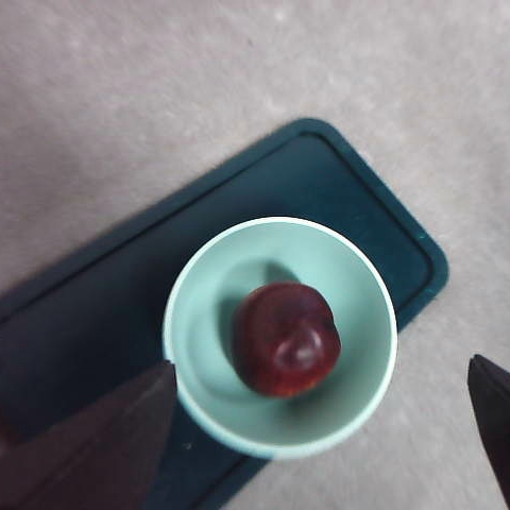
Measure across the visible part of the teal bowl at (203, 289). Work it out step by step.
Physical size ≈ 12.3 cm
Edge pixels: (240, 224), (321, 451)
Size in pixels = sqrt((321 - 240)^2 + (451 - 224)^2) = 241 px
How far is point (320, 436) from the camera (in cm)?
23.9
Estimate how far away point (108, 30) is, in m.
0.345
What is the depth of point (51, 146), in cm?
30.7
